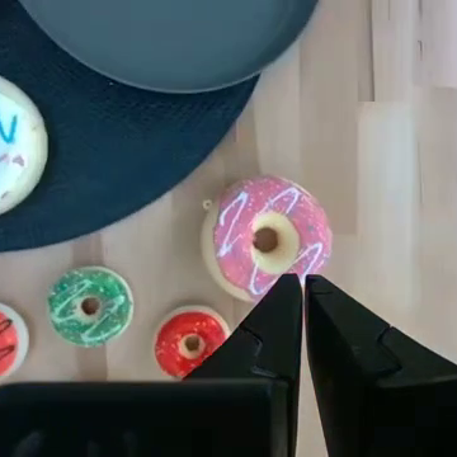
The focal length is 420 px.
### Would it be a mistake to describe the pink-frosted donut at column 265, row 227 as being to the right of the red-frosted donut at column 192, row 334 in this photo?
No.

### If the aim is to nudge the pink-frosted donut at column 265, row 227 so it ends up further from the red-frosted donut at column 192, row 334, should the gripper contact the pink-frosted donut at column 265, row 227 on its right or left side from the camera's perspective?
Left.

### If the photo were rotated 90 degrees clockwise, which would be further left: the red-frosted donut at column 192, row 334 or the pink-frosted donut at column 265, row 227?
The red-frosted donut.

